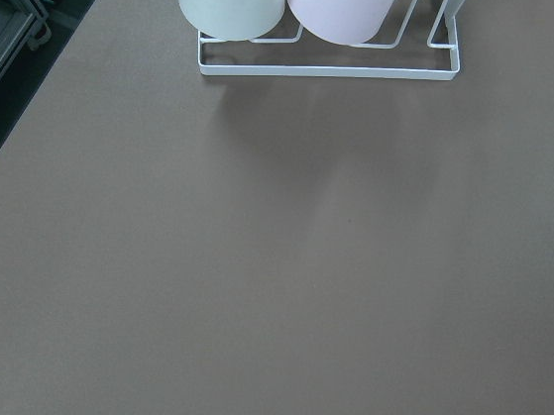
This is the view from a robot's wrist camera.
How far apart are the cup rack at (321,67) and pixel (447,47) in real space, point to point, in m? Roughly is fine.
~0.12 meters
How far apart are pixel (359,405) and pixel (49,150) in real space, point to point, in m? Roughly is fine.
~0.32 meters
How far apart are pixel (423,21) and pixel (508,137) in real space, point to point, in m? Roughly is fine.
~0.13 meters
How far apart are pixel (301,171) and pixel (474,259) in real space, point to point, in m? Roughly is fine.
~0.16 meters
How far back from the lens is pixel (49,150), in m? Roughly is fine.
I'd say 0.38 meters.
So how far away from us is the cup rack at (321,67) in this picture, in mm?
That's 398 millimeters.
